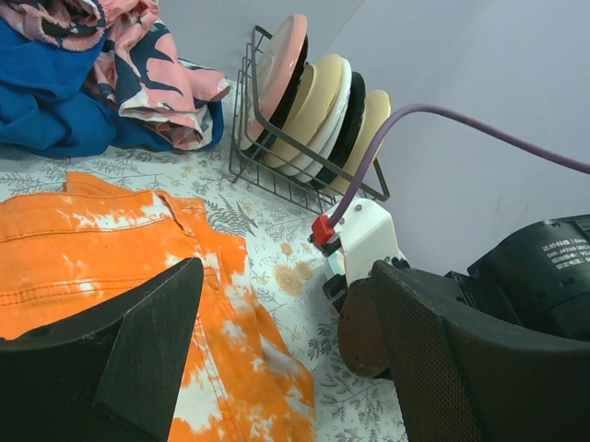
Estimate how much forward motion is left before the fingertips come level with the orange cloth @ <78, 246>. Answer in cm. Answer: 8.0
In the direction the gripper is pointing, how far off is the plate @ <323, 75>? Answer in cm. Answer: 41.2
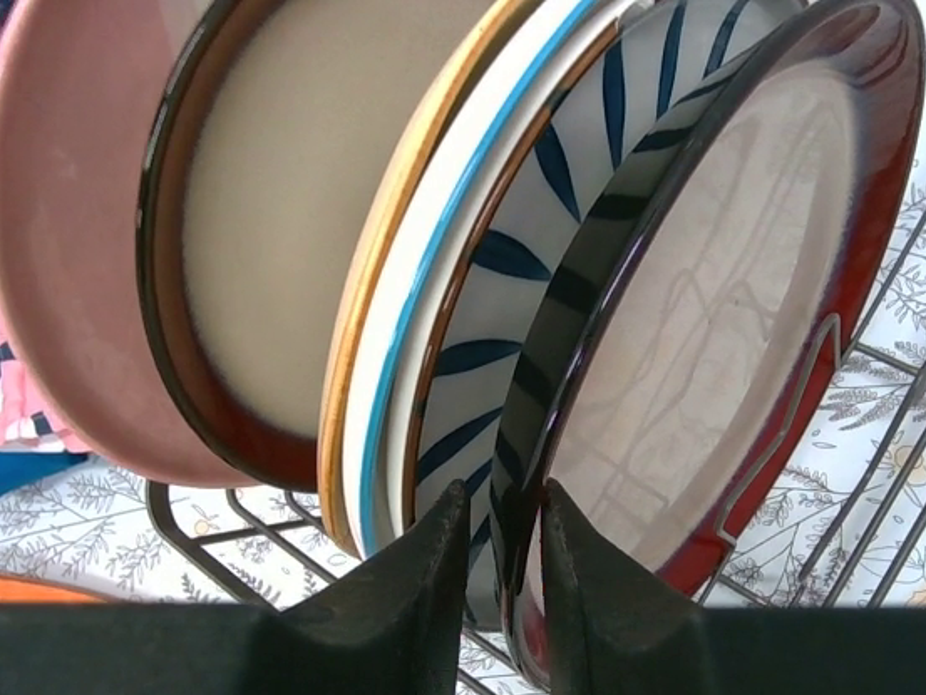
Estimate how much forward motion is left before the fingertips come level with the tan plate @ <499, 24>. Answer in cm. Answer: 4.9
